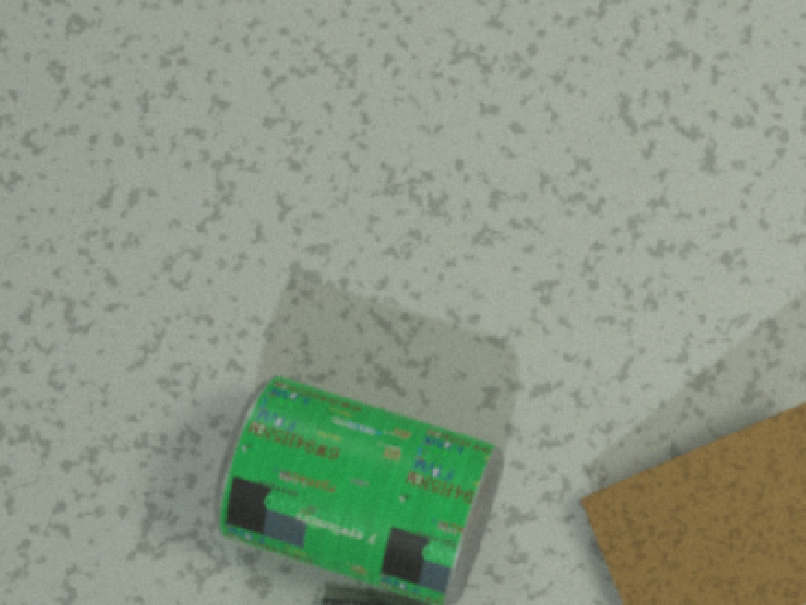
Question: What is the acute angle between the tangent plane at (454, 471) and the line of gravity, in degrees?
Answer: 58 degrees

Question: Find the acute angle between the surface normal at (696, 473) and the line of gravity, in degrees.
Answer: 24 degrees

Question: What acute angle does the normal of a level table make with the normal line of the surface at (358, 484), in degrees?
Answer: 3 degrees

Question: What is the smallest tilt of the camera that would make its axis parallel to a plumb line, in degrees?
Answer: 12 degrees

